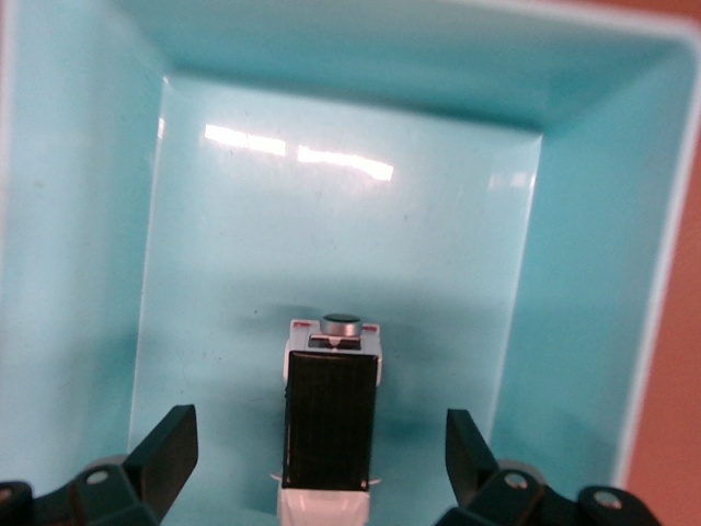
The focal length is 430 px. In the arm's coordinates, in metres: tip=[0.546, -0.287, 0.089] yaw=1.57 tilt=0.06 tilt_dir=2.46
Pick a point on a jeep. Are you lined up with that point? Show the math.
Jeep: pixel (330, 421)
Going straight down, the gripper lands at: (326, 386)
Gap right in the image ~ 0.001 m
Gap up in the image ~ -0.016 m
Image right, in the arm's axes = (cos(yaw), sin(yaw)) = (cos(1.57), sin(1.57)) = (0.001, 1.000)
Image up, in the arm's axes = (-sin(yaw), cos(yaw)) = (-1.000, 0.001)
Move = gap right * image right + gap up * image up = 0.001 * (0.001, 1.000) + (-0.016) * (-1.000, 0.001) = (0.016, 0.001) m
Goal = tip + move = (0.546, -0.287) + (0.016, 0.001) = (0.562, -0.286) m
Distance to move = sqrt(0.016**2 + 0.001**2) = 0.016 m
Lined up (within 0.02 m)? 0.016 < 0.02, so yes
